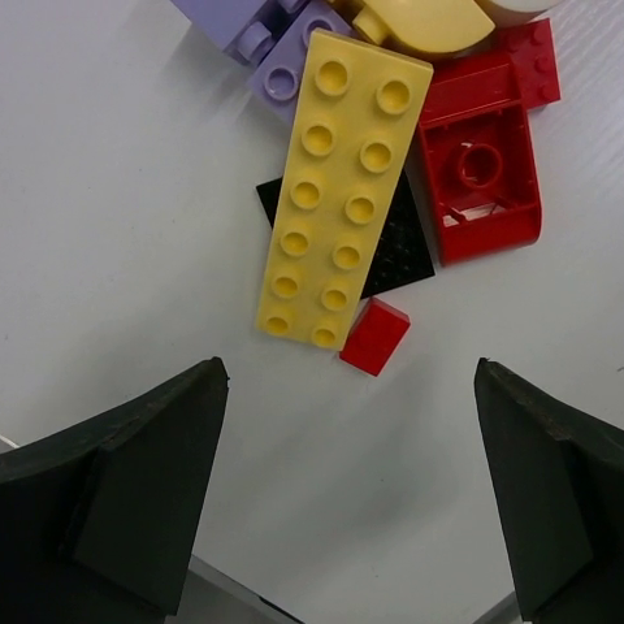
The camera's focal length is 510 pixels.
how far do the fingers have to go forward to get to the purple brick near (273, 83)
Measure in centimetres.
5.6 cm
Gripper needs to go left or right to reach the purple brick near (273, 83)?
left
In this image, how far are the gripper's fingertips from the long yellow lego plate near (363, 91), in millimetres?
78 mm
